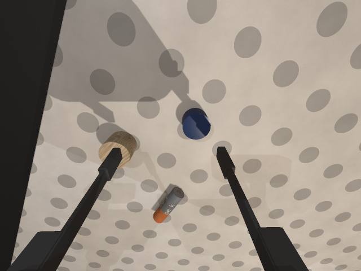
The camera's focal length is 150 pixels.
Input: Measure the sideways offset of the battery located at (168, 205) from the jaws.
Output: Maybe 0.7 centimeters left.
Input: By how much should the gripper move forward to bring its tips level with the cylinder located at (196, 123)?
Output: The cylinder located at (196, 123): 2.9 centimeters.
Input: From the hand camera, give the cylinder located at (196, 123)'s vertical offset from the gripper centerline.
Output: Approximately 1.9 centimeters up.
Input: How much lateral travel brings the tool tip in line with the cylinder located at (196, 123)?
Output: It's 3.0 centimeters right.
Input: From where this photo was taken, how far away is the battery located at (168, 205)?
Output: Close to 23.3 centimeters.
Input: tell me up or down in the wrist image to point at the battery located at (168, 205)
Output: The gripper should go down.
